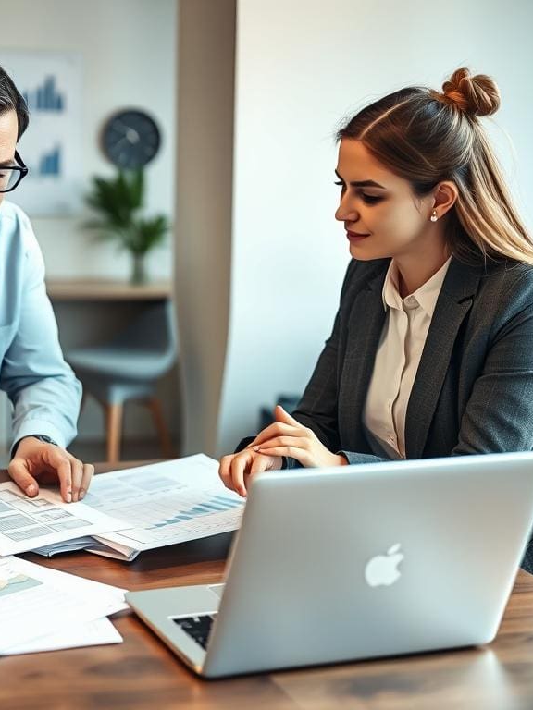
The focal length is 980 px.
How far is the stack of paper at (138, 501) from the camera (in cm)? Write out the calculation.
Endpoints: (33, 551), (244, 509)
Actual size ≈ 32.3 cm
Size in pixels = sqrt((244 - 33)^2 + (551 - 509)^2) = 215 px
Distance from the camera = focal length * actual size / size in pixels = 980 * 32.3 / 215 = 147.2 cm
